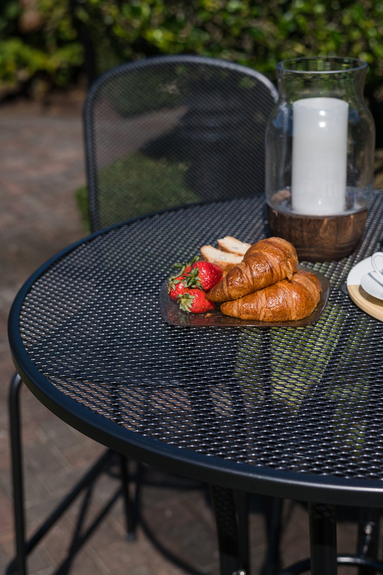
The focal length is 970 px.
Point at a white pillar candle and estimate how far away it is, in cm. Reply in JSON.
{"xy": [320, 156], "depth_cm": 135.0}
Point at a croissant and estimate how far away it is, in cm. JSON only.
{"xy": [278, 300], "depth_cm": 121.5}
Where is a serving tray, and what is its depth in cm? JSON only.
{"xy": [229, 321], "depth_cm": 123.0}
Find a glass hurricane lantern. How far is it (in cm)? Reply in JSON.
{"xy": [319, 156], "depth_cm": 135.0}
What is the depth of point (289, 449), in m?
1.043
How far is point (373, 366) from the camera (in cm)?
115.5
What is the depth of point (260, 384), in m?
1.128
